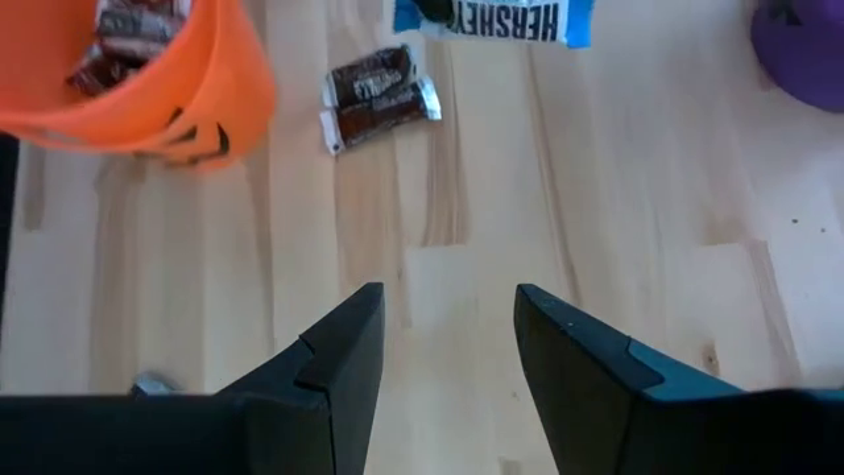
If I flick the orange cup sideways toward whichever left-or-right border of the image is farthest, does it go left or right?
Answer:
right
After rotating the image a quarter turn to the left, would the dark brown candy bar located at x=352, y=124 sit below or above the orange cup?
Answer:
above
